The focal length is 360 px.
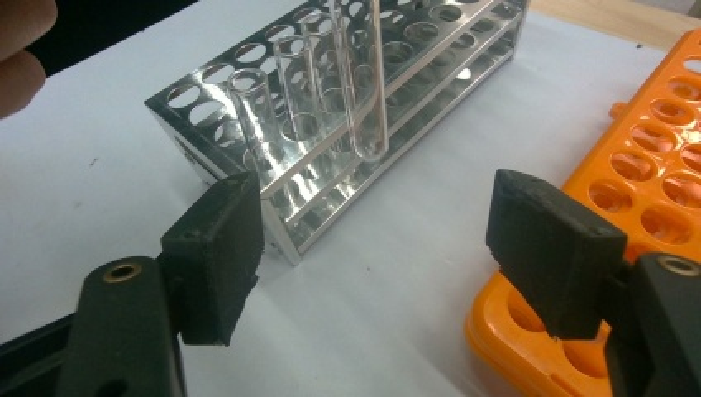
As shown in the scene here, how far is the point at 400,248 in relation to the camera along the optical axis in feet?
0.69

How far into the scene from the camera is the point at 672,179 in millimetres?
161

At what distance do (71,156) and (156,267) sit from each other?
0.945 ft

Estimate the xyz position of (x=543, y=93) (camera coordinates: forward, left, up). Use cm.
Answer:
(26.6, -14.5, 7.9)

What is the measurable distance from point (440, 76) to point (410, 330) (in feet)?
0.50

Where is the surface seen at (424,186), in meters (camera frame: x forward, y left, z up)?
(0.232, -0.048, 0.009)

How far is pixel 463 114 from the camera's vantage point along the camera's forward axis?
26.3 cm

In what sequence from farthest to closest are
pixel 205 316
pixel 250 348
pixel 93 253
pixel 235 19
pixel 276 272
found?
pixel 235 19
pixel 93 253
pixel 276 272
pixel 250 348
pixel 205 316

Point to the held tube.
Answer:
(369, 91)

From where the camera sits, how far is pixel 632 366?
0.207 ft

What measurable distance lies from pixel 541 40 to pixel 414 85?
15.9cm

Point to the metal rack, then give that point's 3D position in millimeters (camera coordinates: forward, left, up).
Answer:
(331, 177), at (190, 9, 12)

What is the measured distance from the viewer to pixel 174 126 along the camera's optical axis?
0.18 m

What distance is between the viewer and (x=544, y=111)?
0.26m

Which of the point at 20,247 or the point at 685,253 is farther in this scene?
the point at 20,247

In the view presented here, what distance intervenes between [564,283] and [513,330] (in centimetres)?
6.9

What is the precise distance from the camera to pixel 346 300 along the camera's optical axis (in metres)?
0.20

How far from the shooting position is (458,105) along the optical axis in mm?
269

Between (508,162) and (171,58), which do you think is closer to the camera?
(508,162)
